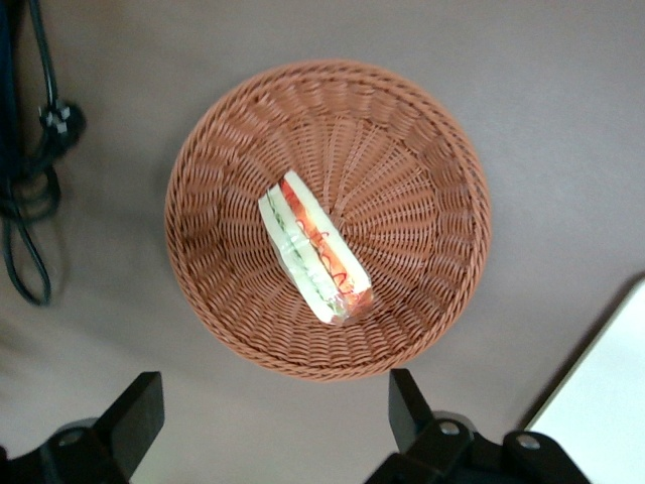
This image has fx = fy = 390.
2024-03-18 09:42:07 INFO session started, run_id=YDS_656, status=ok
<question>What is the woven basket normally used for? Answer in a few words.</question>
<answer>Holding or carrying things</answer>
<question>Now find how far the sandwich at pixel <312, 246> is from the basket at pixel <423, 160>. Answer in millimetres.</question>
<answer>138 mm</answer>
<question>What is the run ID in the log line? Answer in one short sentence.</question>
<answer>The run ID is YDS_656.</answer>
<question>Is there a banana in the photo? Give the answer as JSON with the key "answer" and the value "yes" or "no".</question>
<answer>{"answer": "no"}</answer>
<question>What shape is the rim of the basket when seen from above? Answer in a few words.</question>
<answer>Round, like a circle</answer>
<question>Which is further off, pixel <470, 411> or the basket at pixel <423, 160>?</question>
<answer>Pixel <470, 411></answer>
